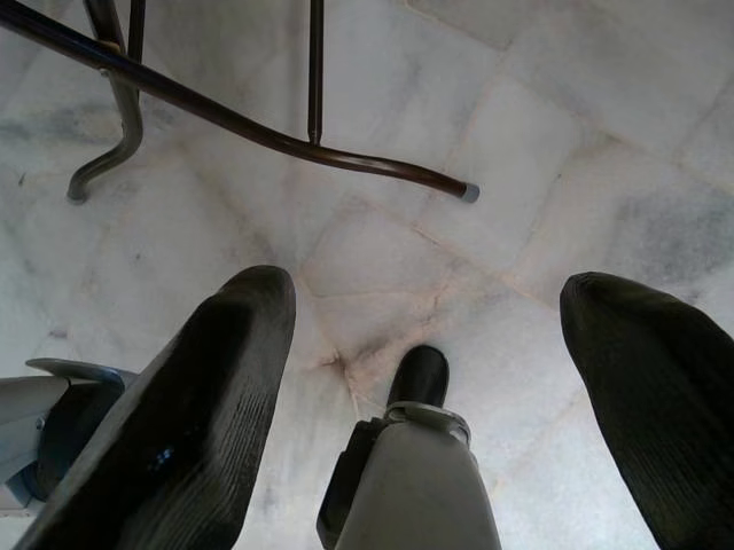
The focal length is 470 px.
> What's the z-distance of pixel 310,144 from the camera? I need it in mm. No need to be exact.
553 millimetres
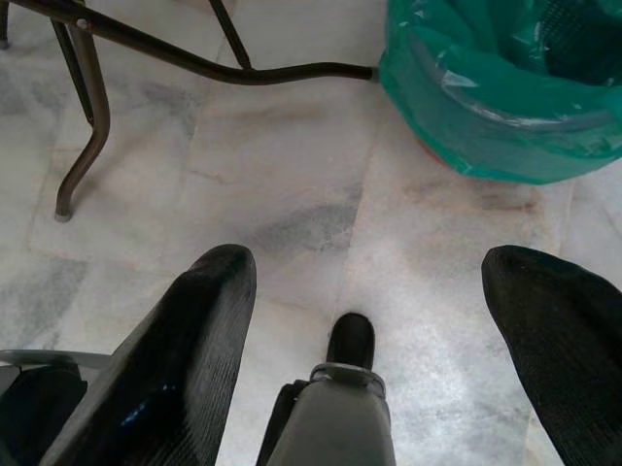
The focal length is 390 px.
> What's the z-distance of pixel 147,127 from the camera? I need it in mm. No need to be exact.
730 millimetres
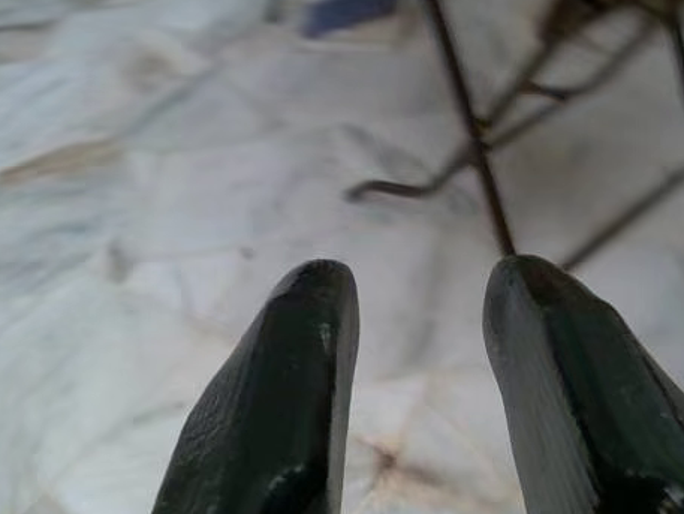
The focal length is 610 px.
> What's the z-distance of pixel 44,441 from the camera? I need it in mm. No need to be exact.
961 millimetres
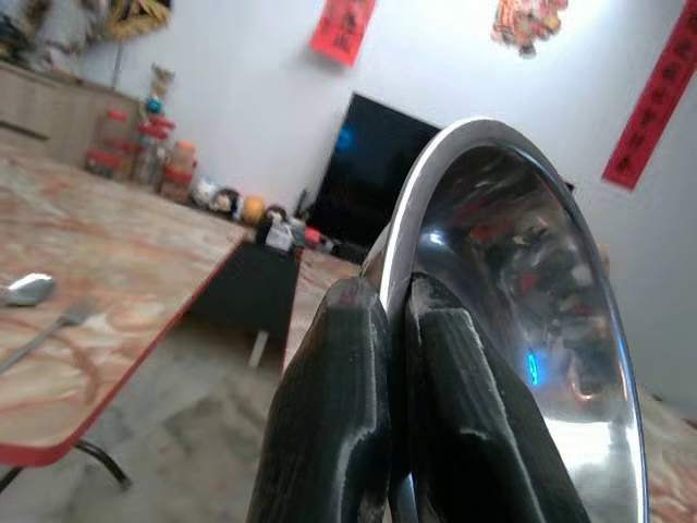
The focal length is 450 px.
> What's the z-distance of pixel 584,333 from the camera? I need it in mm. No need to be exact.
201 millimetres
